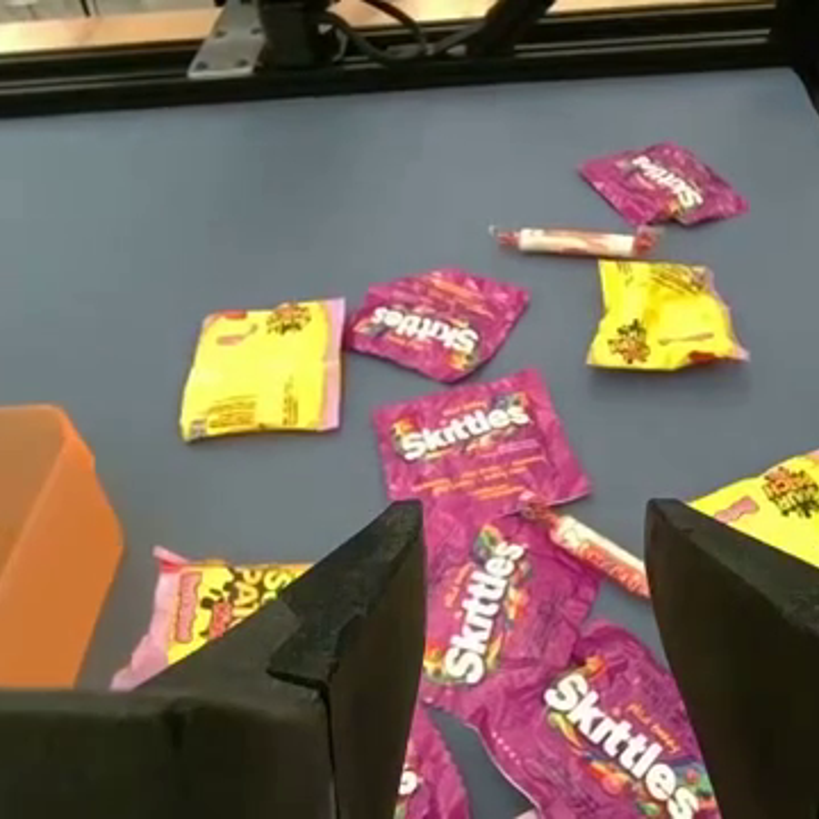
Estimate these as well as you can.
the yellow packet at 665,331_width = 6 centimeters
